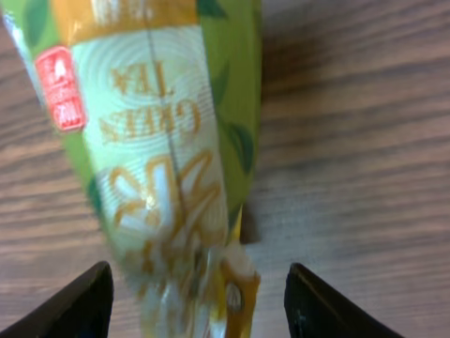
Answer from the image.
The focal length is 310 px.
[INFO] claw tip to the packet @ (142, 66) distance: 67 millimeters
